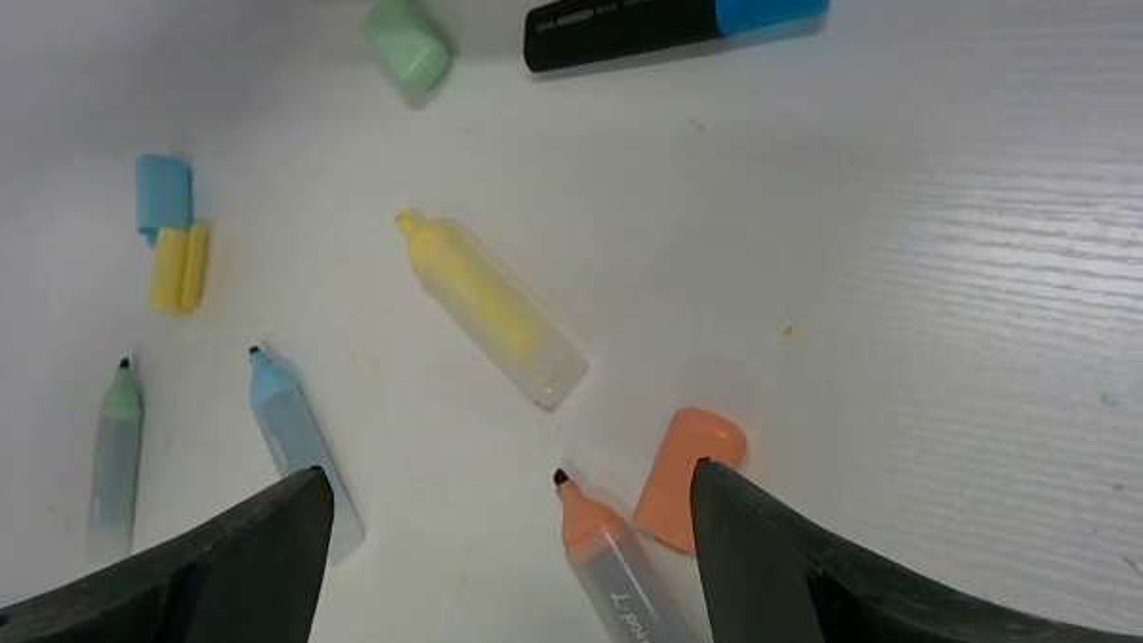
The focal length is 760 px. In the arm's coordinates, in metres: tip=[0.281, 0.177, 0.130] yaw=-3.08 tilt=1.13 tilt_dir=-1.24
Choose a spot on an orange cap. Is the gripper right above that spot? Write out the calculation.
Orange cap: pixel (699, 435)
Where the gripper would land: (672, 495)
Offset right in the picture ≈ 0.009 m
Offset up in the picture ≈ 0.016 m
Picture right, in the arm's axes = (cos(yaw), sin(yaw)) = (cos(-3.08), sin(-3.08)) = (-0.998, -0.062)
Picture up, in the arm's axes = (-sin(yaw), cos(yaw)) = (0.062, -0.998)
Move = offset right × picture right + offset up × picture up = 0.009 × (-0.998, -0.062) + 0.016 × (0.062, -0.998) = (-0.008, -0.017) m
New position = tip + move = (0.281, 0.177) + (-0.008, -0.017) = (0.273, 0.160) m
Length of the move = √((-0.008)² + (-0.017)²) = 0.019 m
Lined up (within 0.02 m)? 0.019 < 0.02, so yes
